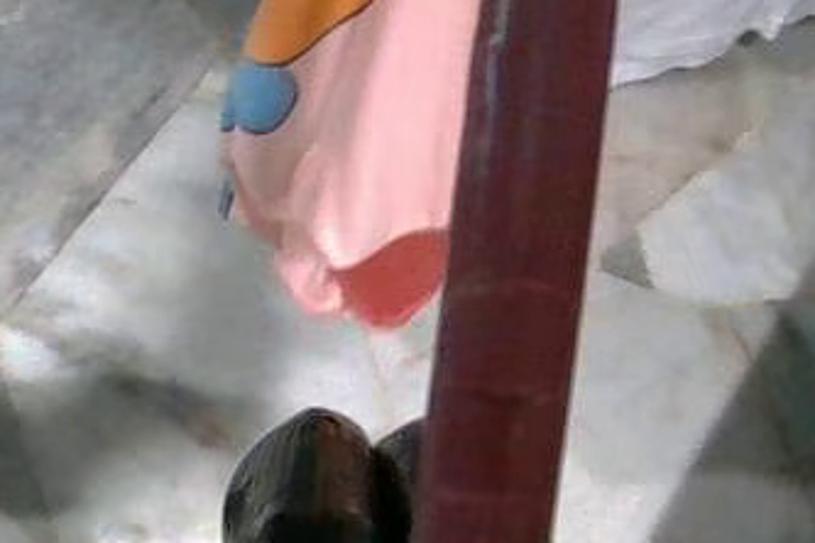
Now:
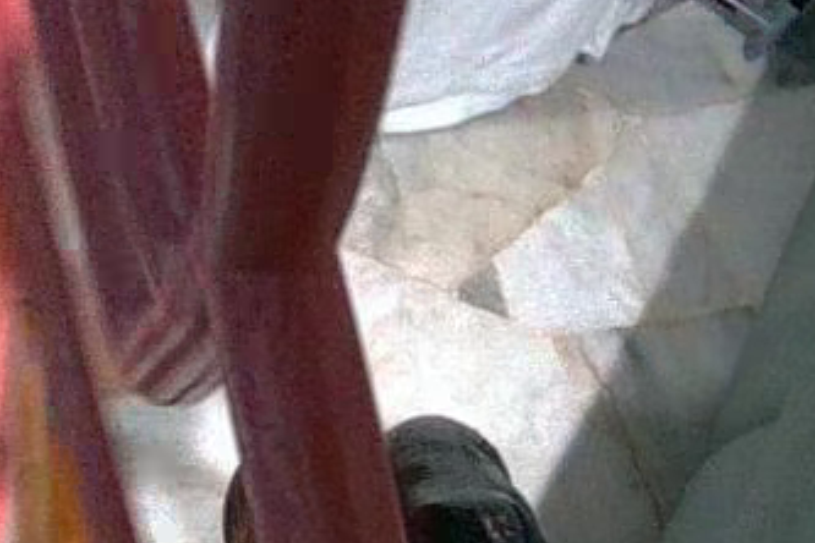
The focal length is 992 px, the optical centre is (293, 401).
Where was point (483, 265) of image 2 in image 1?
[626, 233]
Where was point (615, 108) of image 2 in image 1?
[772, 68]
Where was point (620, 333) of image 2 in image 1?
[774, 307]
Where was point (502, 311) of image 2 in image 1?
[646, 283]
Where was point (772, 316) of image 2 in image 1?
out of view
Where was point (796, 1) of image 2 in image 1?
out of view
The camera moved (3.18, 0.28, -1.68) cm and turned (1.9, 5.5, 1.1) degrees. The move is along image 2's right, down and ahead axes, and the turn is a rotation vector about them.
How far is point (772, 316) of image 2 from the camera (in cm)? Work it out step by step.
Match in image 1: out of view, so can't triangulate
Depth by eye ≈ 78.2 cm
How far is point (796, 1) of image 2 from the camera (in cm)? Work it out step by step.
Match in image 1: out of view, so can't triangulate
Depth by eye ≈ 107.2 cm
